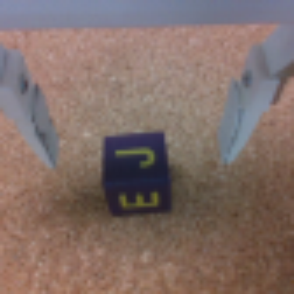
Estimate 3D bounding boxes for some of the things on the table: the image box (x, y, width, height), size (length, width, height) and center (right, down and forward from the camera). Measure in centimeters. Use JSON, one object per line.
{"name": "purple letter cube", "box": [102, 133, 70, 84], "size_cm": [3.5, 3.3, 3.4], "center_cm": [-0.6, 1.7, 21.0]}

